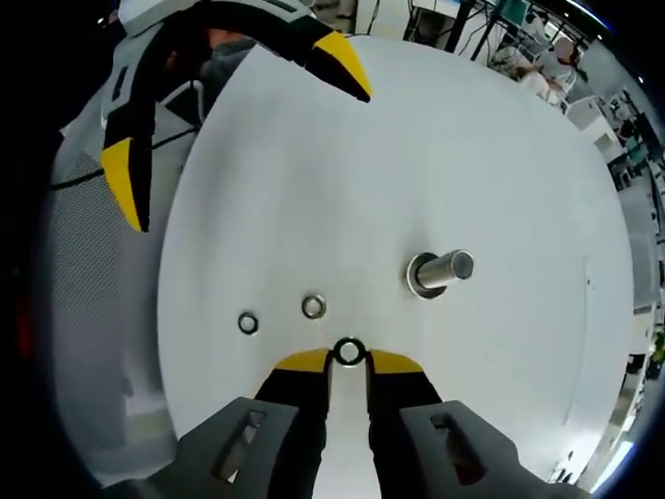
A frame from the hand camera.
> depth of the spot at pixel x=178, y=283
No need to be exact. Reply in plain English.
Relative to the camera, the spot at pixel x=178, y=283 sits at a depth of 17 cm.
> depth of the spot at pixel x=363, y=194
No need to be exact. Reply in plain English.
Relative to the camera, the spot at pixel x=363, y=194 sits at a depth of 19 cm.
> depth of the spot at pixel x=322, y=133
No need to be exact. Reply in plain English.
Relative to the camera, the spot at pixel x=322, y=133 sits at a depth of 20 cm.
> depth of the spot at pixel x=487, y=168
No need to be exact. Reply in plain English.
Relative to the camera, the spot at pixel x=487, y=168 sits at a depth of 20 cm.
